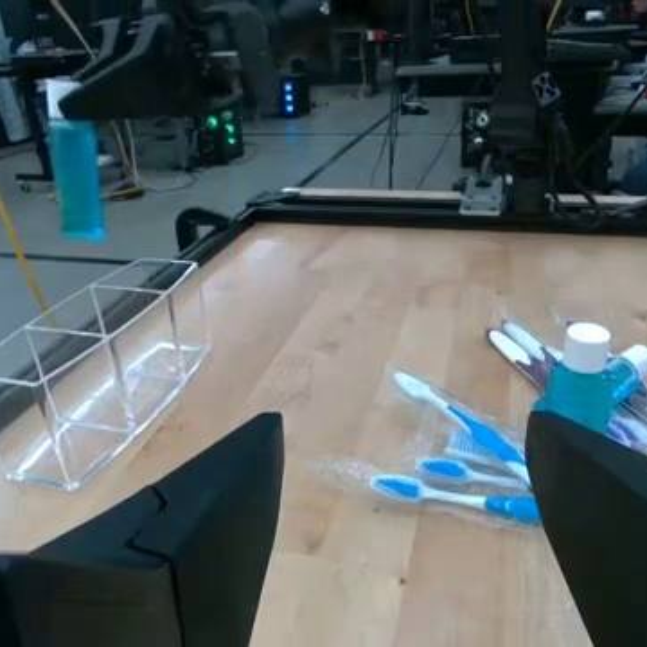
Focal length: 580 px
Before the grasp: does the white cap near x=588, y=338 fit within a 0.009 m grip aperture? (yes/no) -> no
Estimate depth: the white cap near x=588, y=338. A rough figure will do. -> 0.31 m
